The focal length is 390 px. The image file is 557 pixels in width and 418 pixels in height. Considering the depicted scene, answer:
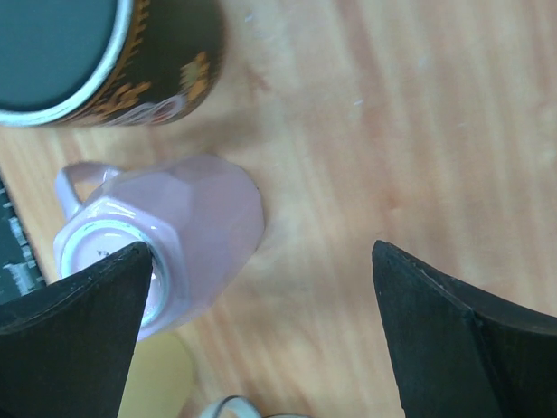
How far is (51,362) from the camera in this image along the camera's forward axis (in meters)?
0.080

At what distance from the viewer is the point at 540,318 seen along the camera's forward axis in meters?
0.080

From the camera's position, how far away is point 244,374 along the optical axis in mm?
282

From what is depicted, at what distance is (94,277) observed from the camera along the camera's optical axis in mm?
105

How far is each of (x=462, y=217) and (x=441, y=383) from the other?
0.536 feet

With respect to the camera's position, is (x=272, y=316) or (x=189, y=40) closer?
(x=189, y=40)

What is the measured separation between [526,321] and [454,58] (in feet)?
0.594

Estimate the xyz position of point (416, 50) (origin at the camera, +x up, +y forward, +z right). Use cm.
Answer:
(8.9, 21.9, 7.7)

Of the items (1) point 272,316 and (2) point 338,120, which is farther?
(1) point 272,316

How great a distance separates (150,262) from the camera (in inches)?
5.80

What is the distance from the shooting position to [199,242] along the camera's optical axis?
0.161 metres

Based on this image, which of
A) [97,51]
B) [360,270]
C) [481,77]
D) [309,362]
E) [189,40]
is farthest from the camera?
[309,362]

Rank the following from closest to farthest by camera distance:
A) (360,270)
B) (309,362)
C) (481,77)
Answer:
(481,77) < (360,270) < (309,362)

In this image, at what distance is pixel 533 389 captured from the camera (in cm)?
6.3

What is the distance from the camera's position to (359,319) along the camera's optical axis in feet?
0.852

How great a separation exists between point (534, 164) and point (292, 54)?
0.498 ft

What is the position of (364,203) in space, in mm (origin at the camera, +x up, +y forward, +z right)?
(4, 242, 53)

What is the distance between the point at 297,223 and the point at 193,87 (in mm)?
104

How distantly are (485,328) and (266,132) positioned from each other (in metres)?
0.186

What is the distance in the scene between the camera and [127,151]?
0.258 meters

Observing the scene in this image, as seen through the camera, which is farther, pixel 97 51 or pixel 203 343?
pixel 203 343

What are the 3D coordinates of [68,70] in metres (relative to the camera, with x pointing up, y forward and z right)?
(0.050, 0.137, -0.076)

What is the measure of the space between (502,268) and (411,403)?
0.161m
